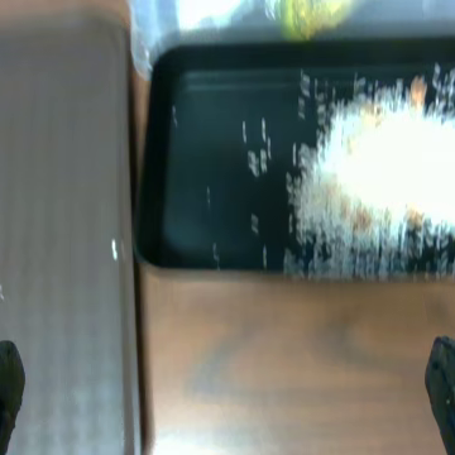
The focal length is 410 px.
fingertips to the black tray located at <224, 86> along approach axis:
298 mm
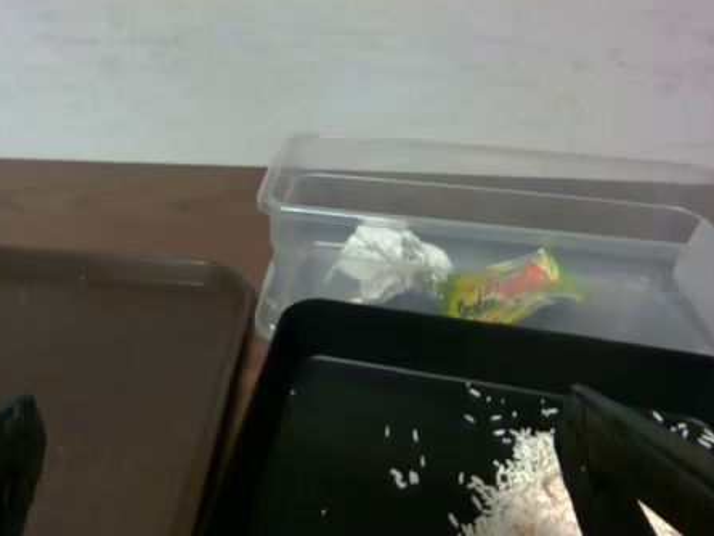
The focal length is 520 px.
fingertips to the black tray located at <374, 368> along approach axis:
204 mm
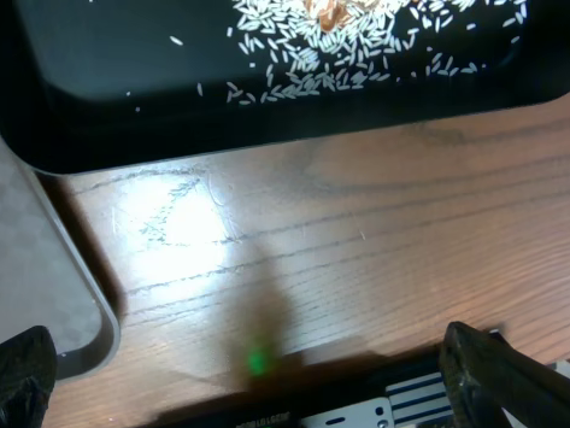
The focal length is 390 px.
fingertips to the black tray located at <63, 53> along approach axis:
133 mm
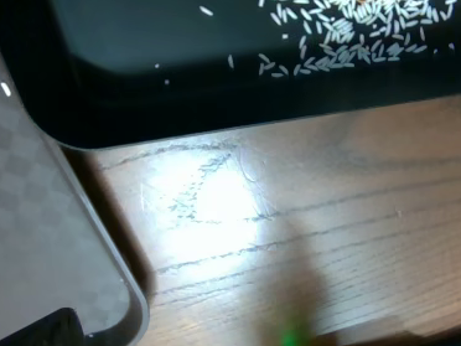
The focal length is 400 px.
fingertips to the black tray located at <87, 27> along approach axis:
133 mm
